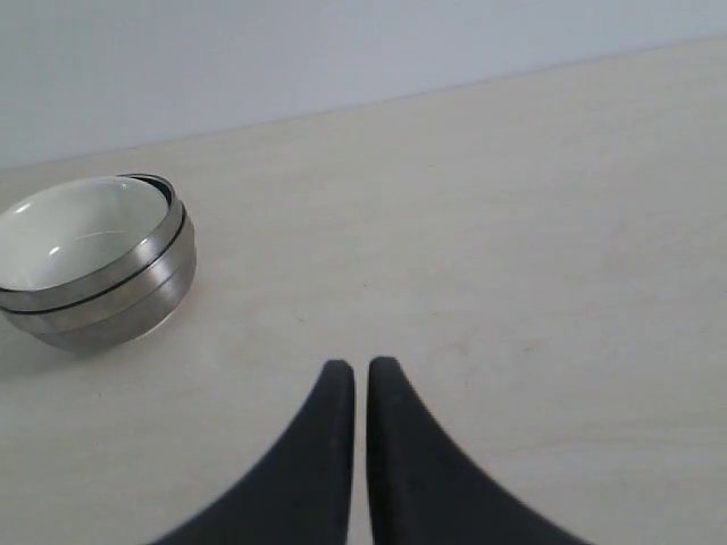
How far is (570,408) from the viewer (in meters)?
0.294

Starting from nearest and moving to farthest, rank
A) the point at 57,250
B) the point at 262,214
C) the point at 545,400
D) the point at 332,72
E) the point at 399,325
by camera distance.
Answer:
the point at 545,400, the point at 399,325, the point at 57,250, the point at 262,214, the point at 332,72

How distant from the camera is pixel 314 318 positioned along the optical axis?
389 mm

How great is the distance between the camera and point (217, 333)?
397 mm

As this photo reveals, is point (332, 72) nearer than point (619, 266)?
No

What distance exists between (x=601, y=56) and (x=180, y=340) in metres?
0.535

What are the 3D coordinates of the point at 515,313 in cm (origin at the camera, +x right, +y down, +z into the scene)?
(9.6, 4.1, 35.3)

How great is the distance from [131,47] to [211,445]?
49.0 cm

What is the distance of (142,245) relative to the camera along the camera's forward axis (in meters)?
0.373

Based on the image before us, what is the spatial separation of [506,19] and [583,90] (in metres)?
0.113

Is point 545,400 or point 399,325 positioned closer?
point 545,400

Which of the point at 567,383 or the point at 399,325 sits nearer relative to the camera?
the point at 567,383

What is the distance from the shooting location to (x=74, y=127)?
697 millimetres

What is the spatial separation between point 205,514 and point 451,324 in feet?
0.993

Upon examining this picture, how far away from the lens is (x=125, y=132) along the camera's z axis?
0.699 meters

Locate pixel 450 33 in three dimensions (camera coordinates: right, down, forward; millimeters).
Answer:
(96, -235, 613)

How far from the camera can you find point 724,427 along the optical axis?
0.882 ft

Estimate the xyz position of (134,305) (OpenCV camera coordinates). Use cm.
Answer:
(-15.3, 3.8, 37.9)

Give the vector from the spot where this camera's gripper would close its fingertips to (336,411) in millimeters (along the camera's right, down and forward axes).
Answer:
(-4, -5, -28)

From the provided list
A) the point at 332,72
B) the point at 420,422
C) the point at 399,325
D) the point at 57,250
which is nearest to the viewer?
the point at 420,422

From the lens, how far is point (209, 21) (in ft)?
2.001

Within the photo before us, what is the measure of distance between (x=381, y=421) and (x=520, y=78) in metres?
0.611

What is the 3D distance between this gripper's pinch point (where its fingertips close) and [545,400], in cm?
21.1

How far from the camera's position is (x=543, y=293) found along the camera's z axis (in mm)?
362

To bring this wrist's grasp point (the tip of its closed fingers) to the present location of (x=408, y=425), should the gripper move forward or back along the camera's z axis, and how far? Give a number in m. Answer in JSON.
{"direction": "back", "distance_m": 0.032}

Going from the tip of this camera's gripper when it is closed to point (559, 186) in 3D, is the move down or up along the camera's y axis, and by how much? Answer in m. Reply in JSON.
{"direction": "up", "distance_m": 0.082}

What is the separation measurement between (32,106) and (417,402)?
737 mm
